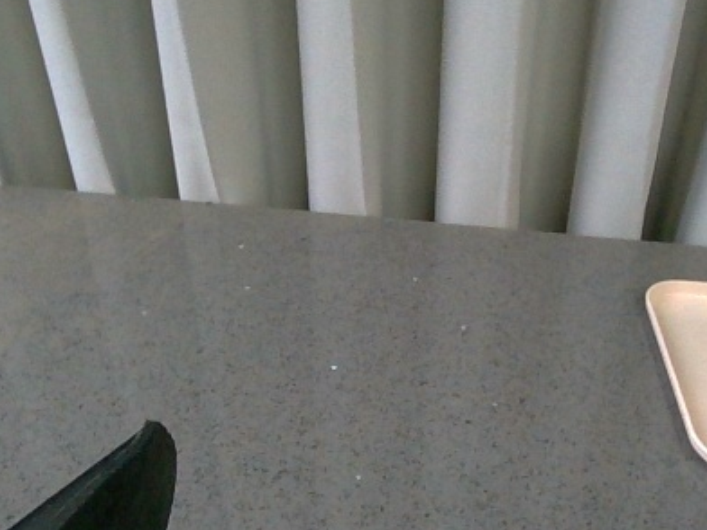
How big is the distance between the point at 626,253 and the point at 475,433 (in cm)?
29.8

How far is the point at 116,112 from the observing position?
731mm

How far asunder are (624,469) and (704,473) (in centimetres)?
4.7

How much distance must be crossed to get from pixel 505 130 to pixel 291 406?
32.5 centimetres

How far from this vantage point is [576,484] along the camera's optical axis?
402mm

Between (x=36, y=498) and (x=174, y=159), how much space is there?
0.411 metres

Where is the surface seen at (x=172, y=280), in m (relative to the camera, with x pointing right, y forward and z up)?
(-0.151, 0.614, -0.013)

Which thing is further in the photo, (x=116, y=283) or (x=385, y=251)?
(x=385, y=251)

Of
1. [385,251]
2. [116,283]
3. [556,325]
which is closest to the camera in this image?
[556,325]

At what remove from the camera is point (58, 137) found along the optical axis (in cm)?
78.1

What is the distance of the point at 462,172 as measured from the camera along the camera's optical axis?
2.218ft

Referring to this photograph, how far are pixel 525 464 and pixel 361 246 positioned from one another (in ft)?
0.980

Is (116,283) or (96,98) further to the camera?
(96,98)

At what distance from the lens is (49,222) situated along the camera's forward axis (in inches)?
28.09

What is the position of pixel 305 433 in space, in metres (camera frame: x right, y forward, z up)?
(-0.029, 0.443, -0.104)

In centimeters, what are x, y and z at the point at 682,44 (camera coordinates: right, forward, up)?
(27.8, 59.8, 18.6)

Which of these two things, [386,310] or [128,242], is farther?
[128,242]

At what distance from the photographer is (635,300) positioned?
577 mm

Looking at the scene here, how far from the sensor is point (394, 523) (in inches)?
14.97

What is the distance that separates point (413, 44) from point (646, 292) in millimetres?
300

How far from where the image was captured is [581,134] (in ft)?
2.171

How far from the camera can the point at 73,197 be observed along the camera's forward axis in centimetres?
76.5

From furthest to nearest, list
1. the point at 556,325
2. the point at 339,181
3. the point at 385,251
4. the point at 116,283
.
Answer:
the point at 339,181, the point at 385,251, the point at 116,283, the point at 556,325
